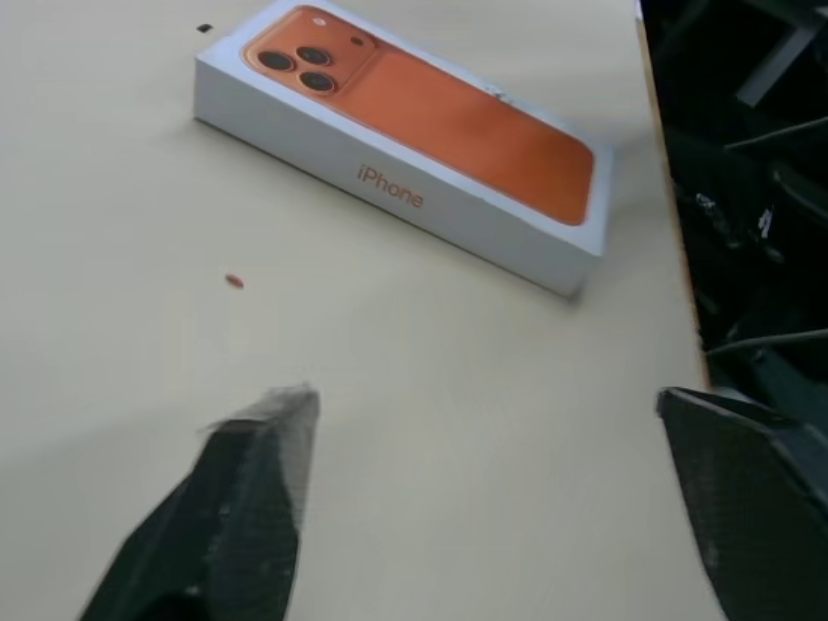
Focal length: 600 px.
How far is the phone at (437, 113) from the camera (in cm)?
26.9
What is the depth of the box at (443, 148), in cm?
25.2
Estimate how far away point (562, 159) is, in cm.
28.9
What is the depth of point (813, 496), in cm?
6.4
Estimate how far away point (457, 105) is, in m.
0.281
